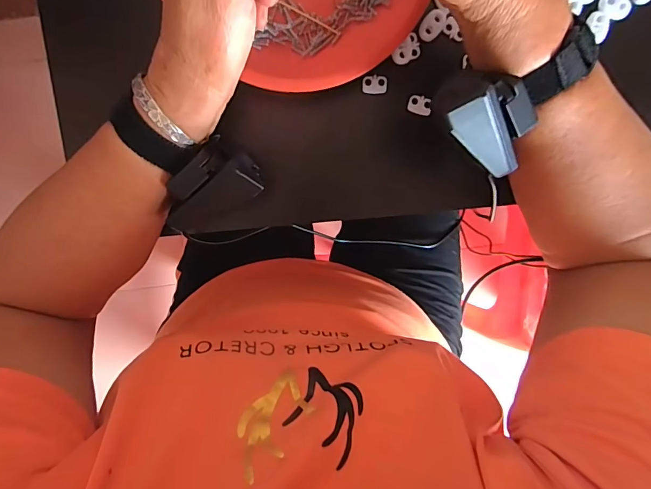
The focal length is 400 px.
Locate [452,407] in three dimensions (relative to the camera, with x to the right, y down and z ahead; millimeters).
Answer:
(76, 100, 250)

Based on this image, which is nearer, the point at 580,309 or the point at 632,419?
the point at 632,419

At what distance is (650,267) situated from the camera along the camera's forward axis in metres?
0.28

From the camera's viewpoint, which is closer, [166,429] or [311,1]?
[166,429]

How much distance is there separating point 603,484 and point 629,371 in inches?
2.52

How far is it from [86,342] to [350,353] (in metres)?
0.21

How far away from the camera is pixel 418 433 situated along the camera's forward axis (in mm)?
236

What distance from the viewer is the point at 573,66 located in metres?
0.24

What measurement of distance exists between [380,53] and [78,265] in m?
0.26

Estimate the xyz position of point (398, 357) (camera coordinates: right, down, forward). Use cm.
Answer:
(5.1, 8.0, 28.7)

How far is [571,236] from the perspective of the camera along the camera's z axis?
0.958 ft

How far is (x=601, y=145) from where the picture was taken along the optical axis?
0.842 ft

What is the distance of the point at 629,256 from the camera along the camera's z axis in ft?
0.92

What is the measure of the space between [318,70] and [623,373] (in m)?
0.26

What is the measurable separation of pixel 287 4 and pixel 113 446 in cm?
31.0

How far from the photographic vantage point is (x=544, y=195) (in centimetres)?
28.4

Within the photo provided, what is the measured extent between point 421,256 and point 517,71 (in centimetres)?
31.4

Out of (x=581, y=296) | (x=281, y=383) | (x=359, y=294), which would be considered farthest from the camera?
(x=359, y=294)

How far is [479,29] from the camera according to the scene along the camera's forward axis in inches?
9.24

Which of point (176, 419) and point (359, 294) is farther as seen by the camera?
point (359, 294)

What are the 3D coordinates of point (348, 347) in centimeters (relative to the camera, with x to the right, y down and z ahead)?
(1.6, 7.6, 29.8)

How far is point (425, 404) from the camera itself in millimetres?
252

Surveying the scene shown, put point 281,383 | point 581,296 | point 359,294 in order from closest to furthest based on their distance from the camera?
point 281,383 → point 581,296 → point 359,294
